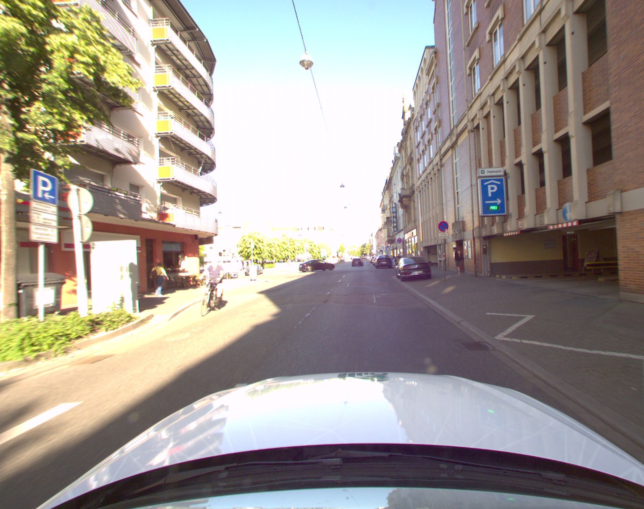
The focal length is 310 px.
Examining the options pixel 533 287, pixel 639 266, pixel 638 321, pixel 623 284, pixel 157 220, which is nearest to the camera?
pixel 638 321

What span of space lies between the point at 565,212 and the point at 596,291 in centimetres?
252

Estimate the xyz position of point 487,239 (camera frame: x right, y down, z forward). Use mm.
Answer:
(8715, -764, 15280)

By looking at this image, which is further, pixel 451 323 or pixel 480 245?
pixel 480 245

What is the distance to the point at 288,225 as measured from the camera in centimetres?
7917

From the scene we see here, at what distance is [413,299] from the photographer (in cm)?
1083

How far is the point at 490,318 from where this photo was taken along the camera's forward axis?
6755 millimetres

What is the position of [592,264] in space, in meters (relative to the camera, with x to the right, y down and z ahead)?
(12.66, 0.48, 13.05)

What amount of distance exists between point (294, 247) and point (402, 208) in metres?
42.3

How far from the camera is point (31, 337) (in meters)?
6.29

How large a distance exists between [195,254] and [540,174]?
22529mm

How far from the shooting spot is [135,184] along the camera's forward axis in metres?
18.8

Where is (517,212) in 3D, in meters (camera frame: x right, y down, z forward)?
(8.11, -1.71, 11.88)

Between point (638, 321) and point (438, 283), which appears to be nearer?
point (638, 321)

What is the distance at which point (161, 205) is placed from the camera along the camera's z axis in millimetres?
21336

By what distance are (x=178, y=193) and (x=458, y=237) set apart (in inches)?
747

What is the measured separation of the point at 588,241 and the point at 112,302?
2172 cm

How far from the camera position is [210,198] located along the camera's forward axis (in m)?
26.4

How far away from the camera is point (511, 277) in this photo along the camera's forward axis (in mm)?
13626

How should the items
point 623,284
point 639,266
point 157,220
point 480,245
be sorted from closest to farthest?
point 639,266 → point 623,284 → point 480,245 → point 157,220

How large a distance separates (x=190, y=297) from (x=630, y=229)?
55.1ft

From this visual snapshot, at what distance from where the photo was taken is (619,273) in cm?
680

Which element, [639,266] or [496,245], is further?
[496,245]
